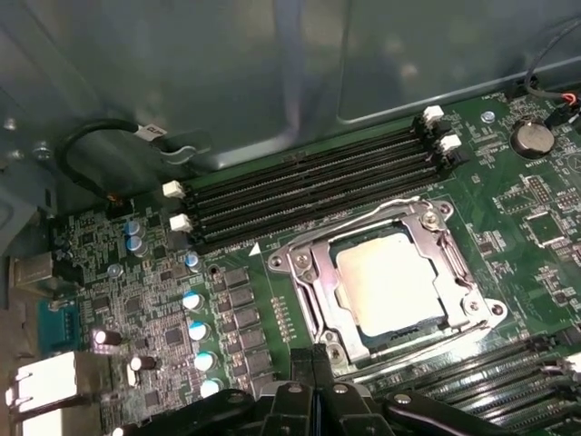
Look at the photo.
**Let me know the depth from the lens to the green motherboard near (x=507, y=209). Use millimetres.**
Looks like 192 millimetres.

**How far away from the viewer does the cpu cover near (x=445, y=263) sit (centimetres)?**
18 centimetres, roughly.

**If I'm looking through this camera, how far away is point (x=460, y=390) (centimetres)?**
That's 16 centimetres.

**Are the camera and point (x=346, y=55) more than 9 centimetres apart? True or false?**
True

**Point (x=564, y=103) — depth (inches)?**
Roughly 9 inches from the viewpoint.

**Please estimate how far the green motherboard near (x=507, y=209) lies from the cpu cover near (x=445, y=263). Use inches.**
approx 2 inches

